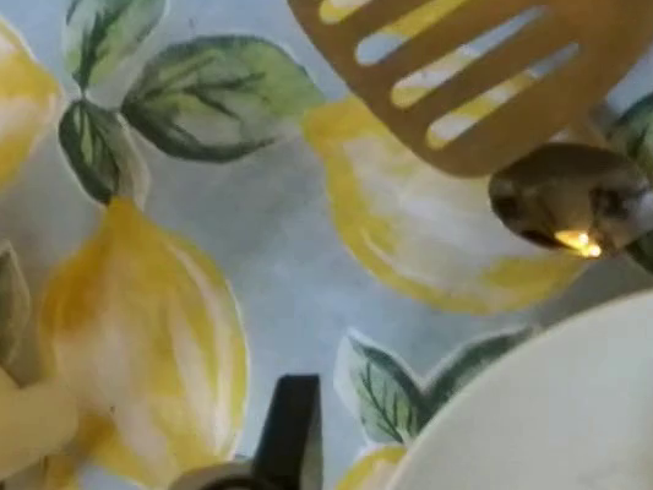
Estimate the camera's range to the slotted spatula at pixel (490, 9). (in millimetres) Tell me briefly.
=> The camera is 217 mm from the slotted spatula at pixel (490, 9).
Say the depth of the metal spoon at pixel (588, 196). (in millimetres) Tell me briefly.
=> Approximately 218 mm.
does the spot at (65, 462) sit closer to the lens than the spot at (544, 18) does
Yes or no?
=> No.
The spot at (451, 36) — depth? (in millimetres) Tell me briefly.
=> Somewhere near 215 mm.
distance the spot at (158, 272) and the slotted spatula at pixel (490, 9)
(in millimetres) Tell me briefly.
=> About 120 mm.
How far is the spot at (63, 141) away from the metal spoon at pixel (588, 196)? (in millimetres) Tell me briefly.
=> Looks like 150 mm.
